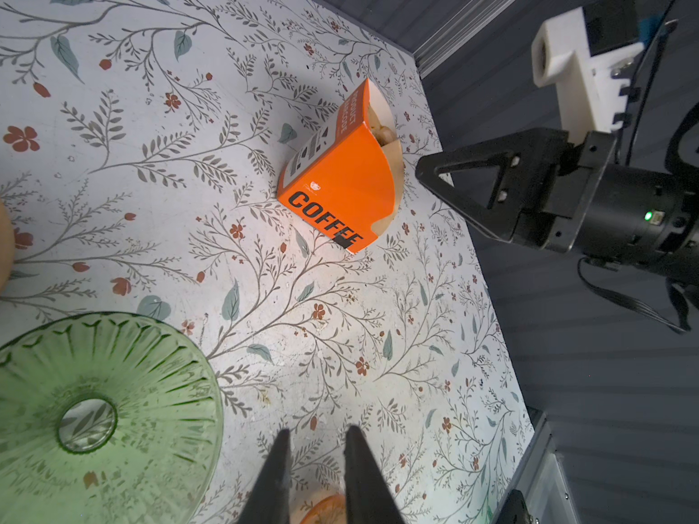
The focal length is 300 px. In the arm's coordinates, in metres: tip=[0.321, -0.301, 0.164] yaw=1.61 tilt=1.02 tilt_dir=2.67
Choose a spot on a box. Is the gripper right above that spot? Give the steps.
Box: pixel (343, 175)
Spot straight below the gripper: (223, 431)
Gap right in the image ≈ 0.085 m
Gap up in the image ≈ 0.178 m
Image right, in the arm's axes = (cos(yaw), sin(yaw)) = (cos(1.61), sin(1.61)) = (-0.039, 0.999)
Image up, in the arm's axes = (-sin(yaw), cos(yaw)) = (-0.999, -0.039)
Move = gap right × image right + gap up × image up = 0.085 × (-0.039, 0.999) + 0.178 × (-0.999, -0.039) = (-0.181, 0.078) m
Target = tip + move = (0.321, -0.301) + (-0.181, 0.078) = (0.140, -0.223) m
Distance to move = √((-0.181)² + 0.078²) = 0.197 m
Lined up (within 0.02 m)? 0.197 ≥ 0.02, so no
